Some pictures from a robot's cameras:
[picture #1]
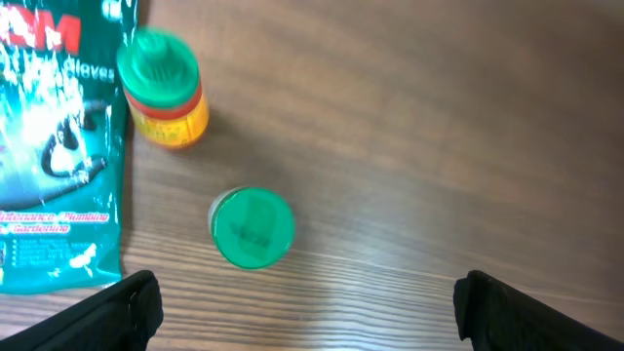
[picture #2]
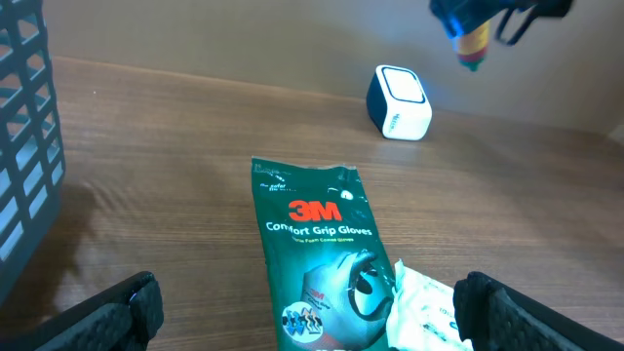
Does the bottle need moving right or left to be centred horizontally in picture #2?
left
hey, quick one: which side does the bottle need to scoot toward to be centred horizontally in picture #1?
right
